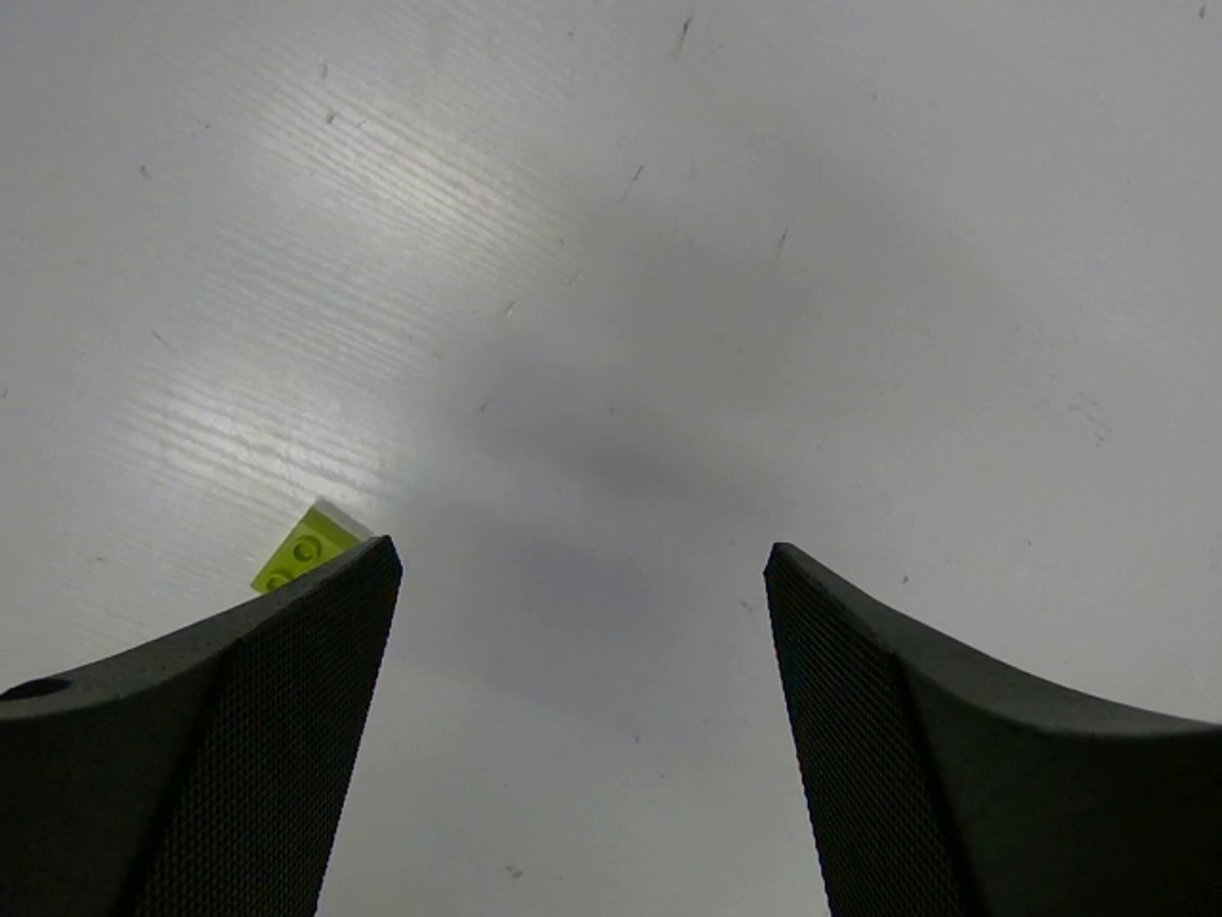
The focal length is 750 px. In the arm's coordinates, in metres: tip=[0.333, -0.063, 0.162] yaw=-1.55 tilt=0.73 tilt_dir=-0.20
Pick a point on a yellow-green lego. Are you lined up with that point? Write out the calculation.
Yellow-green lego: pixel (316, 539)
Where the gripper would land if it went straight down: (524, 443)
Gap right in the image ≈ -0.078 m
Gap up in the image ≈ -0.031 m
Image right, in the arm's axes = (cos(yaw), sin(yaw)) = (cos(-1.55), sin(-1.55)) = (0.021, -1.000)
Image up, in the arm's axes = (-sin(yaw), cos(yaw)) = (1.000, 0.021)
Move = gap right × image right + gap up × image up = -0.078 × (0.021, -1.000) + (-0.031) × (1.000, 0.021) = (-0.033, 0.077) m
New position = tip + move = (0.333, -0.063) + (-0.033, 0.077) = (0.300, 0.014) m
Length of the move = √((-0.033)² + 0.077²) = 0.084 m
Lined up (within 0.02 m)? 0.084 ≥ 0.02, so no
